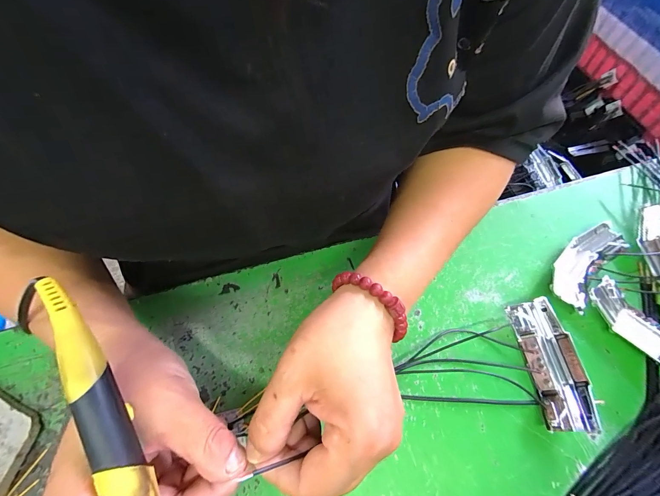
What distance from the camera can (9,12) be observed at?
4.34 inches

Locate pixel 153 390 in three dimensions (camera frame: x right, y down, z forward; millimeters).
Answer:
(-90, 73, 158)

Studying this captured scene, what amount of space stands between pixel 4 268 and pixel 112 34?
0.190 meters

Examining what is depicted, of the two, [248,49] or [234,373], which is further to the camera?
[234,373]

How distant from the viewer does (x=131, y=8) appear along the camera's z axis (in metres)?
0.116

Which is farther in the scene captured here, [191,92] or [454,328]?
[454,328]

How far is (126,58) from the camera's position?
12.3cm

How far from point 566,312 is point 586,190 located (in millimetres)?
157

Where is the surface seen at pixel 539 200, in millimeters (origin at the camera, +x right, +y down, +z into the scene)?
(229, -51, 332)

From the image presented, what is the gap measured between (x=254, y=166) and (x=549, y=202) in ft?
1.090

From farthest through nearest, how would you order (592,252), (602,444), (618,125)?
(618,125) → (592,252) → (602,444)

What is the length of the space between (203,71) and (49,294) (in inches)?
4.93

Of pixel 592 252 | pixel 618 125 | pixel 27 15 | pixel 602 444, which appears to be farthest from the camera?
pixel 618 125

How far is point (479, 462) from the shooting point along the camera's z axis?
22.9 centimetres

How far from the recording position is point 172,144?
0.139m

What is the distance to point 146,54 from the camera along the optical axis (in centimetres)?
12.3

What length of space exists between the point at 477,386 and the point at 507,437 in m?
0.040

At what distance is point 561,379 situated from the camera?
0.243 m

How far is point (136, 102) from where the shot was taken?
0.130 meters

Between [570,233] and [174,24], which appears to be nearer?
[174,24]

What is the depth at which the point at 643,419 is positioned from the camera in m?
0.240

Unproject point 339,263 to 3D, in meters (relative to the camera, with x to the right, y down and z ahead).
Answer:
(0.010, 0.016, 0.306)

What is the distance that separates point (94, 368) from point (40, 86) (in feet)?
0.397
